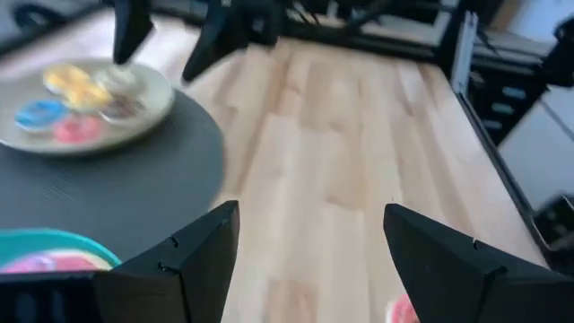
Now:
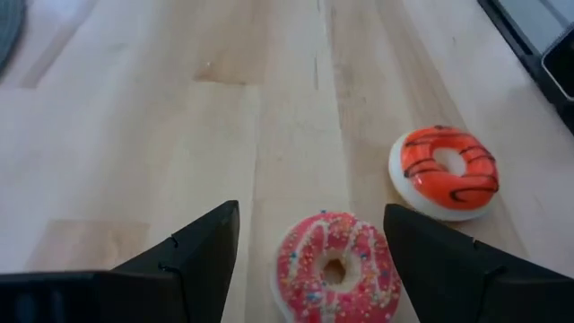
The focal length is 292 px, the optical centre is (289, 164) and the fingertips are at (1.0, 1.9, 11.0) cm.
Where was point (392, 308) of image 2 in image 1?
out of view
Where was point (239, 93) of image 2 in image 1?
[352, 216]
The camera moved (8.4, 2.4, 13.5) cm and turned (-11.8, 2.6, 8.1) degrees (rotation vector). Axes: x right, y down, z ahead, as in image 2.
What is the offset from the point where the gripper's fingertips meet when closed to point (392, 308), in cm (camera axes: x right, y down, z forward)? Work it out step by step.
In image 1: out of view, so can't triangulate
Depth ≈ 9.8 cm
Right of the camera = (x - centre x) * depth / focal length = (392 - 289) * 9.8 / 292 = 3.5 cm
Down from the camera = (y - centre y) * depth / focal length = (308 - 164) * 9.8 / 292 = 4.8 cm
Offset = (right, down, depth) - fingertips = (3.5, 4.8, 9.8) - (1.0, 1.9, 11.0) = (2.5, 2.9, -1.2) cm
Between the fingers? no
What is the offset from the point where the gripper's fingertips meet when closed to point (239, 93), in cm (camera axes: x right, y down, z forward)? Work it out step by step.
In image 1: (352, 216)
Lens distortion: small
With the camera's turn undone = (352, 216) rotated by (11.8, -2.6, -8.1) degrees = (340, 147)
Parallax in x = 340 - 239 = 101 px
Pixels from centre = 340 - 289 = 51 px
Depth = (focal length * move right - pixels from centre * move ahead) / parallax = (292 * 8.4 - 51 * 13.5) / 101 = (2452.8 - 688.5) / 101 = 1764.3 / 101 = 17.5 cm
Right of the camera = (x - centre x) * depth / focal length = (239 - 289) * 17.5 / 292 = -3.0 cm
Down from the camera = (y - centre y) * depth / focal length = (93 - 164) * 17.5 / 292 = -4.3 cm
Offset = (right, down, depth) - fingertips = (-3.0, -4.3, 17.5) - (1.0, 1.9, 11.0) = (-4.0, -6.2, 6.5) cm
Between the fingers? no
